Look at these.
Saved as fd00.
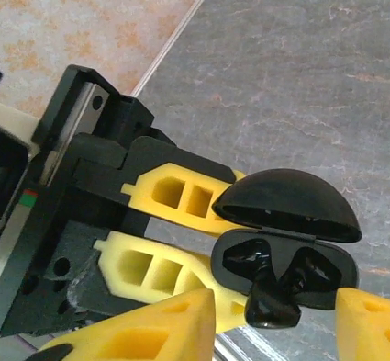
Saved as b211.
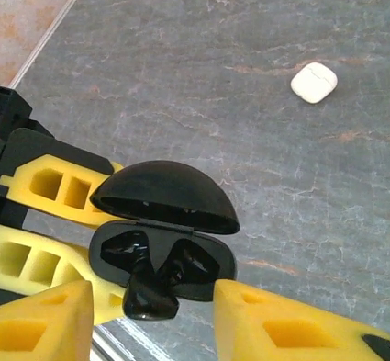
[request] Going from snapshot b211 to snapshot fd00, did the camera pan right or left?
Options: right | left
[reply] left
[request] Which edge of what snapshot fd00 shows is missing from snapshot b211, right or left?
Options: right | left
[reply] left
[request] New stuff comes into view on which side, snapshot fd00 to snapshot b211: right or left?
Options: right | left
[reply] right
